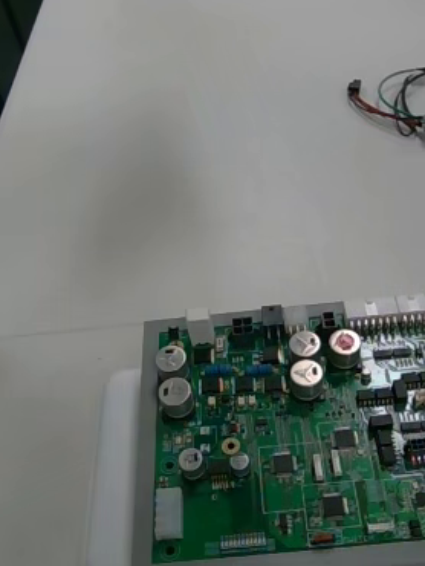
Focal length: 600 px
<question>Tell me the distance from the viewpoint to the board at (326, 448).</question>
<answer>30.1 centimeters</answer>
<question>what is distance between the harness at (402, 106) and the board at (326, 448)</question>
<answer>58.3 centimeters</answer>
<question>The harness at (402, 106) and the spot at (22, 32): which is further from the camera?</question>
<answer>the spot at (22, 32)</answer>
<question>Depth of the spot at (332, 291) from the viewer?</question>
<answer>56.2 centimeters</answer>
